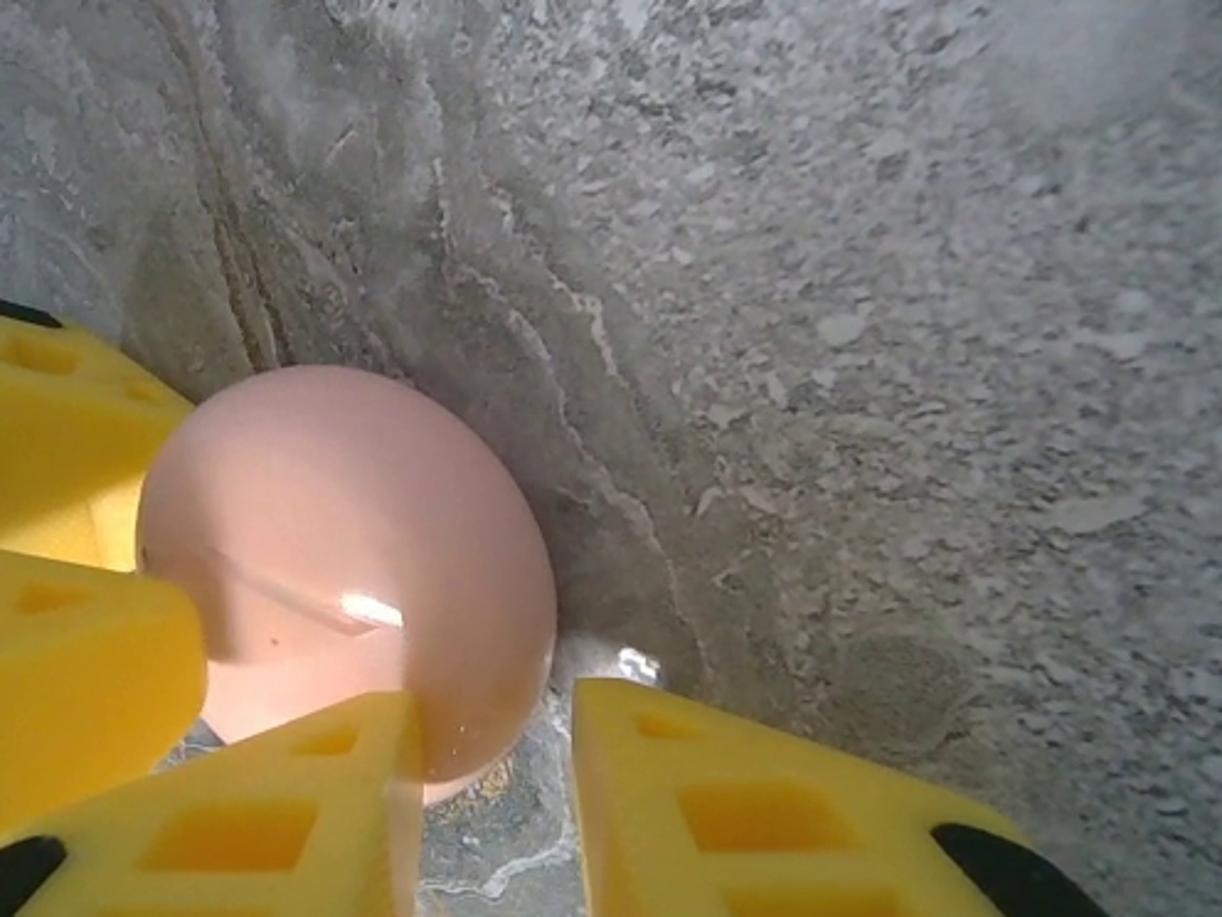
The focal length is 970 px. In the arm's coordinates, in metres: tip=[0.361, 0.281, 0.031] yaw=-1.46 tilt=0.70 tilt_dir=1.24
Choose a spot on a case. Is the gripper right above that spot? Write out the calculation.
Case: pixel (351, 546)
Going straight down, the gripper lands at: (497, 727)
Offset right in the image: about -0.012 m
Offset up in the image: about 0.018 m
Image right, in the arm's axes = (cos(yaw), sin(yaw)) = (cos(-1.46), sin(-1.46)) = (0.111, -0.994)
Image up, in the arm's axes = (-sin(yaw), cos(yaw)) = (0.994, 0.111)
Move = offset right * image right + offset up * image up = -0.012 * (0.111, -0.994) + 0.018 * (0.994, 0.111) = (0.017, 0.014) m
Goal = tip + move = (0.361, 0.281) + (0.017, 0.014) = (0.378, 0.295) m
Length of the move = sqrt(0.017^2 + 0.014^2) = 0.022 m
Lined up (within 0.02 m)? 0.022 >= 0.02, so no
